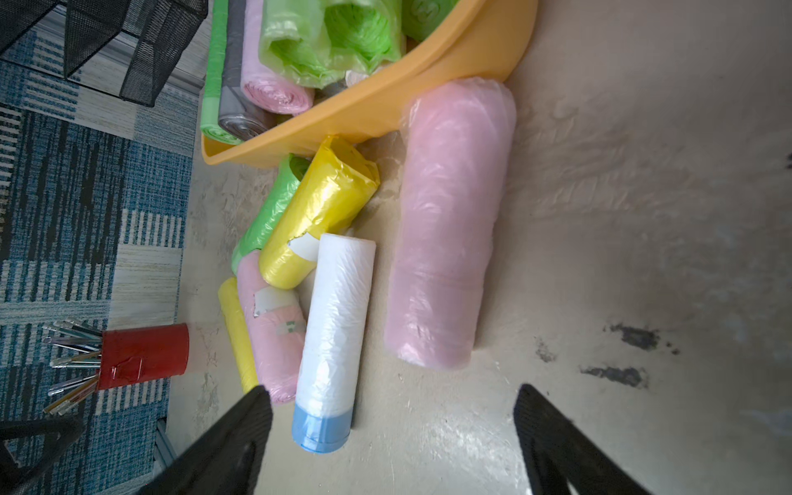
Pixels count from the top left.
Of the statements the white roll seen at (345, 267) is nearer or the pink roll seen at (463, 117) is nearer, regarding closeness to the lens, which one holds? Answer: the pink roll is nearer
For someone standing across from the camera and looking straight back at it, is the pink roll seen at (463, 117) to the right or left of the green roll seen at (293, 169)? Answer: left
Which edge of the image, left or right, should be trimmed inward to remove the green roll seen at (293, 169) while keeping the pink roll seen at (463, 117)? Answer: left
